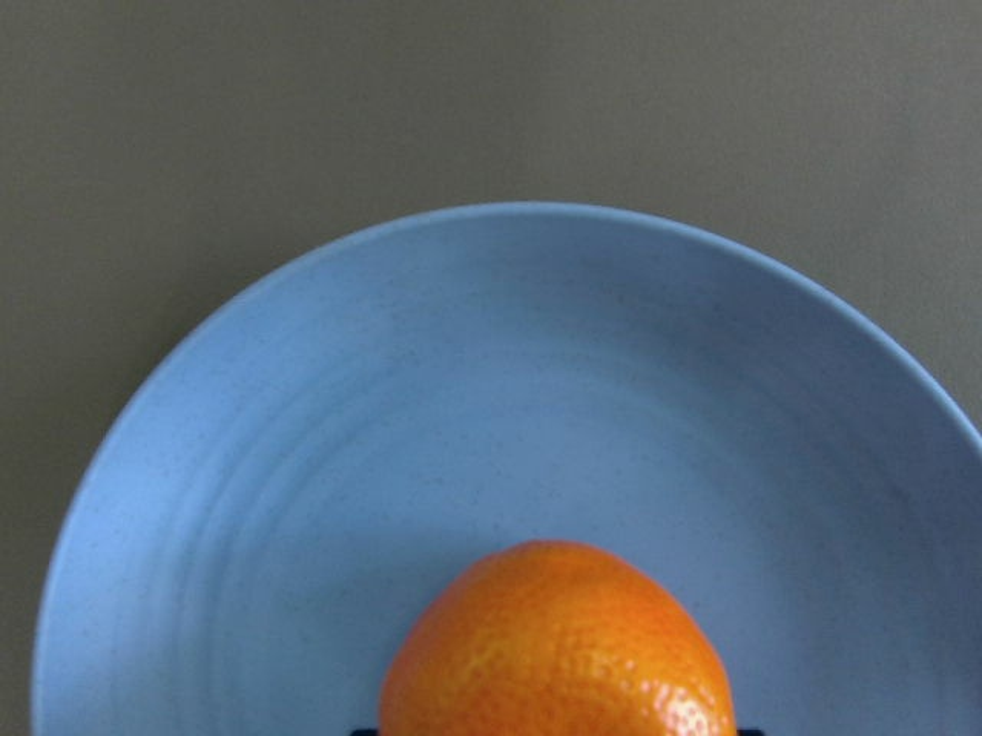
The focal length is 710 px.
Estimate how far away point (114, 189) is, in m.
0.200
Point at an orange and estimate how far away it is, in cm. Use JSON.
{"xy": [554, 640], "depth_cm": 13.3}
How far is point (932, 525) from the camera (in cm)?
16.2
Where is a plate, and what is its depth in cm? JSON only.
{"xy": [465, 382], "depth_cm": 18.6}
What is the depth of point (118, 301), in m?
0.200
